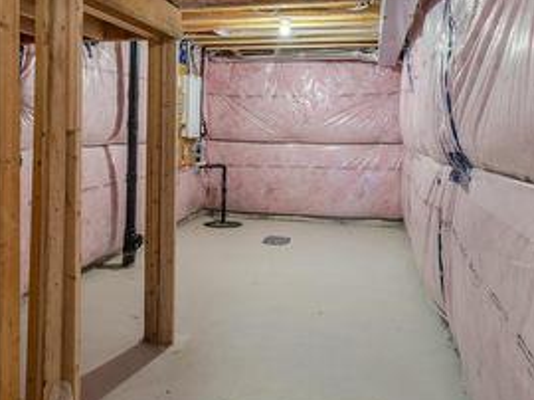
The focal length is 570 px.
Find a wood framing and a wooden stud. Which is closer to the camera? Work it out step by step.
Wood framing: at (159, 193), depth ≈ 330.1 cm
Wooden stud: at (48, 133), depth ≈ 235.4 cm
Depths: 235.4 < 330.1
Closer: wooden stud
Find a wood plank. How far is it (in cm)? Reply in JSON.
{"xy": [74, 185], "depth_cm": 247.0}
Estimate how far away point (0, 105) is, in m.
2.148
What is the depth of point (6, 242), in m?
2.177
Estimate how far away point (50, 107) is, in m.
2.351
